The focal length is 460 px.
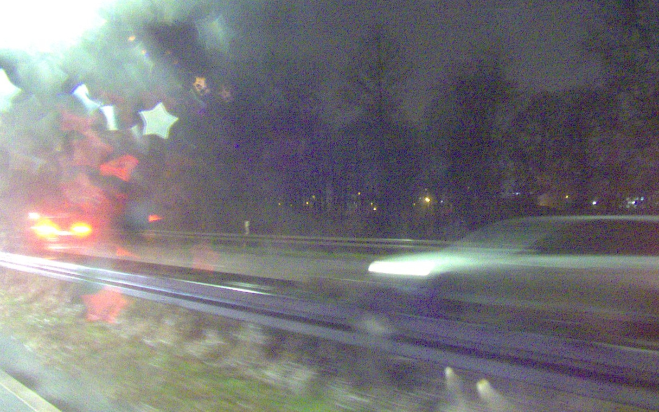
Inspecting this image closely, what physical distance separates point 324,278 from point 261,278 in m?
1.55

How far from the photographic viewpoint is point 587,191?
3659 cm

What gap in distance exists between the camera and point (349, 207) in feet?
83.7

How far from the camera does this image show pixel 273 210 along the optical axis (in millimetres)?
26245

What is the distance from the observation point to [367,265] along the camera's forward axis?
14940mm

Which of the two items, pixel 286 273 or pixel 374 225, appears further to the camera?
pixel 374 225

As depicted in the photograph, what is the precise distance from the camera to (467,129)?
2864cm

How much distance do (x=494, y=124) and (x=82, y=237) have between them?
904 inches

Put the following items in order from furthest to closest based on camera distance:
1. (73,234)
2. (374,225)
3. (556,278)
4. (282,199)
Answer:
(282,199) > (374,225) > (73,234) > (556,278)

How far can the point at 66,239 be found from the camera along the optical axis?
14.4 m

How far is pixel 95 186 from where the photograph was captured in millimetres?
57247

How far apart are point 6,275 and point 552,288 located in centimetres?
967

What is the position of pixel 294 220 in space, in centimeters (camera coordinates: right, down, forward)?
(-184, 71, 2404)

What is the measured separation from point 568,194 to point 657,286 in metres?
27.5

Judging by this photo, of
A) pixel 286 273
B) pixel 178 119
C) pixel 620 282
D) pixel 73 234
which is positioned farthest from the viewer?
pixel 178 119

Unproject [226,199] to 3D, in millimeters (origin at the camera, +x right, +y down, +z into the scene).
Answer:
(-6001, -362, 26578)

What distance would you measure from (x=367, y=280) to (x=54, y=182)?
40.7 metres

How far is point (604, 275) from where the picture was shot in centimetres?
520

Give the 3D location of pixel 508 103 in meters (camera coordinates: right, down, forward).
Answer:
(11.15, -6.23, 29.79)

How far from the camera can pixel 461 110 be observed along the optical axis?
95.1 ft

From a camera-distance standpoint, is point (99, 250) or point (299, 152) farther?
point (299, 152)

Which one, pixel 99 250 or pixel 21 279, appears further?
pixel 99 250

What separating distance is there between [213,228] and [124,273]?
834 inches
